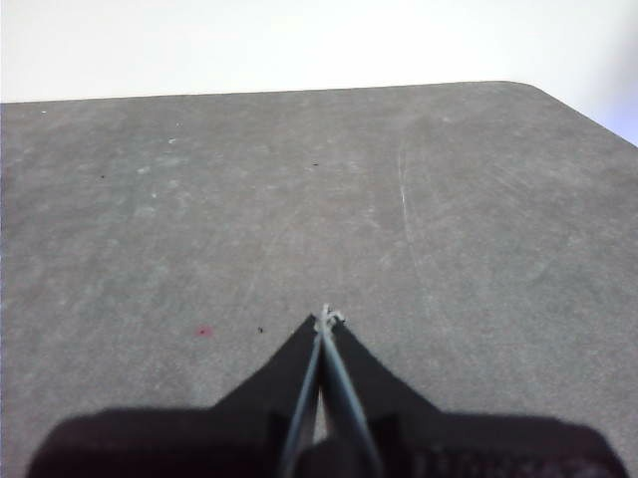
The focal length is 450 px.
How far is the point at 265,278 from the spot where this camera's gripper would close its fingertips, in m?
0.20

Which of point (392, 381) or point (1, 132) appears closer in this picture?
point (392, 381)

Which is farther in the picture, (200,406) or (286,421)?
(200,406)

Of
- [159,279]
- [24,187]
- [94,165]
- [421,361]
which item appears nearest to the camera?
[421,361]

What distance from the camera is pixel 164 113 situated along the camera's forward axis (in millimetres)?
644

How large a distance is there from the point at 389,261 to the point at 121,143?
384 mm

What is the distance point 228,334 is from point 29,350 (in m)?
0.12

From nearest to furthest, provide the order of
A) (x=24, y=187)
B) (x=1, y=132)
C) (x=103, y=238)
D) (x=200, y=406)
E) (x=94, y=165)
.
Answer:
(x=200, y=406) → (x=103, y=238) → (x=24, y=187) → (x=94, y=165) → (x=1, y=132)

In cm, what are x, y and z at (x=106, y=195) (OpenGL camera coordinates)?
(-21.5, 4.1, -44.0)

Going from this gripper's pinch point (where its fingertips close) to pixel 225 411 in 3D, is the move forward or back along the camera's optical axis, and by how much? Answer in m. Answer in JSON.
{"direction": "back", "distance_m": 0.075}

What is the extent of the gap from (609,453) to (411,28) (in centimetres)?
72.7

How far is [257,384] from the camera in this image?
0.09 metres

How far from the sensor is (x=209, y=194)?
17.36 inches

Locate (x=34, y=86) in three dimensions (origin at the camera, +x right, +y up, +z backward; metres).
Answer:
(-0.437, 0.227, -0.673)

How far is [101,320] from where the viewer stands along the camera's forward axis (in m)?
0.30

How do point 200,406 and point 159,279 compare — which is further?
point 159,279

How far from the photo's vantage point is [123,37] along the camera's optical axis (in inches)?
25.53

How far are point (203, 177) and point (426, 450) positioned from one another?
17.78 inches

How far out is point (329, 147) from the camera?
537 mm

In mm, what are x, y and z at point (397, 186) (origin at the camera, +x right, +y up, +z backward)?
(71, 51, -452)

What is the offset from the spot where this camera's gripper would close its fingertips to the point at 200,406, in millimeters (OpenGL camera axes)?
(-68, -66, -111)

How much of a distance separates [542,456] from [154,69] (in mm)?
742

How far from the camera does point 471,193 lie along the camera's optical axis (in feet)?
1.44

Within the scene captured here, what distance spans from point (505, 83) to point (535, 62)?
0.05 m

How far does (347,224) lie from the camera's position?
0.40 m

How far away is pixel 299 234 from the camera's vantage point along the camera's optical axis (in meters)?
0.38

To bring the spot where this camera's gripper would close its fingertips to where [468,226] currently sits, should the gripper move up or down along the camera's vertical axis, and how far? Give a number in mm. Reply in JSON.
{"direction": "up", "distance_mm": 35}
